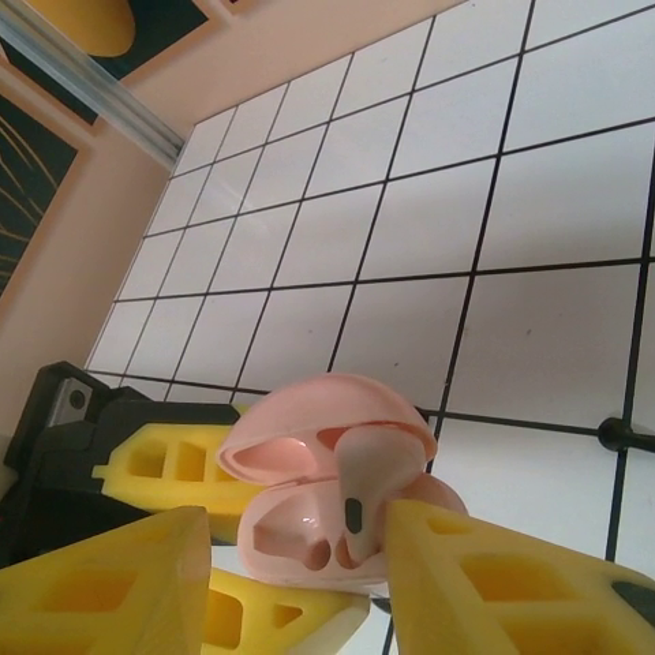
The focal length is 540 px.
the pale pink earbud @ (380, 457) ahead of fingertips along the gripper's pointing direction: 0.011 m
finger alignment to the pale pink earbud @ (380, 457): Right 0.016 m, up 0.007 m
